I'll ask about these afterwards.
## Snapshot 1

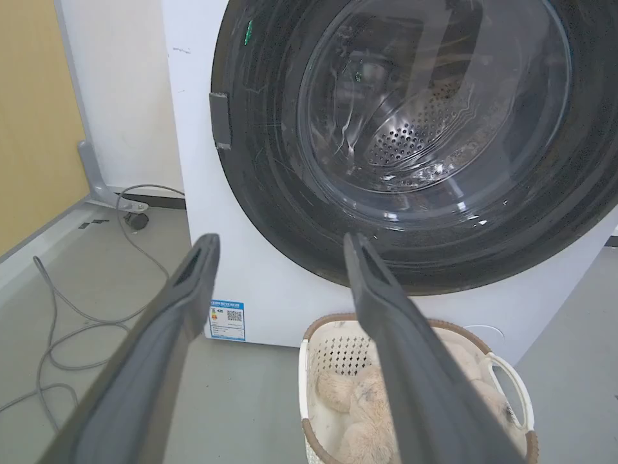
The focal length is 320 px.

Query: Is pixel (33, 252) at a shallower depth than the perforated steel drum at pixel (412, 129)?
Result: No.
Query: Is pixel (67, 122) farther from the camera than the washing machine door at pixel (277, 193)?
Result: Yes.
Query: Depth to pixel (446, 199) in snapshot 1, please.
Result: 46.9 cm.
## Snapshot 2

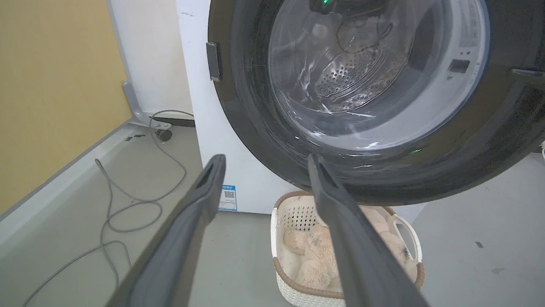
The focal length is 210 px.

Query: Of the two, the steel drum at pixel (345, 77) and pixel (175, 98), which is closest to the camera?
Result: The steel drum at pixel (345, 77).
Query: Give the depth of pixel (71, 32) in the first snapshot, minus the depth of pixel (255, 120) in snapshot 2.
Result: 38.4 cm.
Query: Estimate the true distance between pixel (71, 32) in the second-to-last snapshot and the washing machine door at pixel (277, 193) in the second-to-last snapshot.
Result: 89.5 cm.
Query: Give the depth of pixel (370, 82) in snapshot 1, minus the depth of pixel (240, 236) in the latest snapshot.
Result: -21.5 cm.
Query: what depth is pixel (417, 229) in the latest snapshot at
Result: 64.4 cm.
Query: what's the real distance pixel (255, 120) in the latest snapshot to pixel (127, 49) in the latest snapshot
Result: 88.1 cm.
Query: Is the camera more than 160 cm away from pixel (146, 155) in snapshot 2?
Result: No.
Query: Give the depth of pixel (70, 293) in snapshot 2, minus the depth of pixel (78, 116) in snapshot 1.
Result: -41.8 cm.
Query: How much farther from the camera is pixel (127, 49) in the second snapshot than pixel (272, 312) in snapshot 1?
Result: 33.5 cm.
